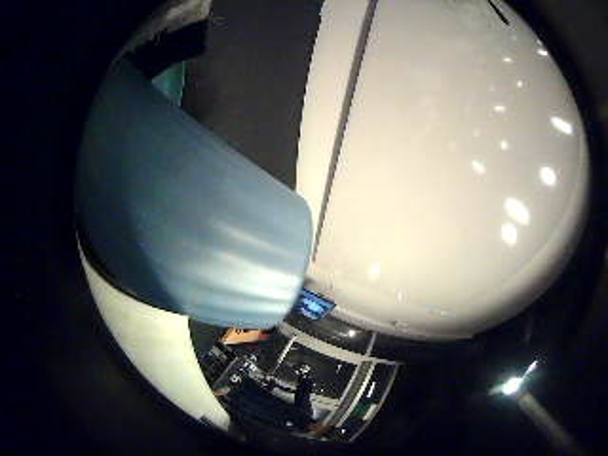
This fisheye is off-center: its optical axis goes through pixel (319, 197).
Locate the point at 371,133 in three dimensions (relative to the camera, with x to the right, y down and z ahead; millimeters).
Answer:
(121, -195, 452)

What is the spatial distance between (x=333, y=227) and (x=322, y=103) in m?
0.57

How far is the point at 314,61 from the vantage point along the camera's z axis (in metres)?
0.38

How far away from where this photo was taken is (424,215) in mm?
519

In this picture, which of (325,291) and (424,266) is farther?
(325,291)

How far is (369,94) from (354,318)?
7.623 feet

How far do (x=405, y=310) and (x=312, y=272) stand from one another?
3.056ft

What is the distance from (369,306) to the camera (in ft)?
3.78

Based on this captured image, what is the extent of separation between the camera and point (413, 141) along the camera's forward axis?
41.2 centimetres

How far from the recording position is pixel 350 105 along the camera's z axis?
44.5 centimetres

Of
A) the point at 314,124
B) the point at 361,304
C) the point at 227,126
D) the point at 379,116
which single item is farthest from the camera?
the point at 361,304

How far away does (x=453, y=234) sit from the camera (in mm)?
504

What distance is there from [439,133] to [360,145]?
0.27m

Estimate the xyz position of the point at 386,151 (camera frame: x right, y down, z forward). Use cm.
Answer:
(17.4, -14.0, 46.2)

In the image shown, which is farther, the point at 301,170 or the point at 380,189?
the point at 301,170

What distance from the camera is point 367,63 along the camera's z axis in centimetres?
33.6

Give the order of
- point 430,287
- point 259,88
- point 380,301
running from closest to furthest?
point 259,88 → point 430,287 → point 380,301

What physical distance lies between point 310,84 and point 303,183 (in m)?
0.41

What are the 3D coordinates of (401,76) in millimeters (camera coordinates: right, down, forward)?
(195, -338, 324)

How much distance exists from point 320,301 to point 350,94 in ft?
5.14

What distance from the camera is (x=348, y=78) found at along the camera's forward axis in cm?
38.5

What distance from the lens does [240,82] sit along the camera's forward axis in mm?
216

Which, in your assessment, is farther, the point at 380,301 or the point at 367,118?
the point at 380,301
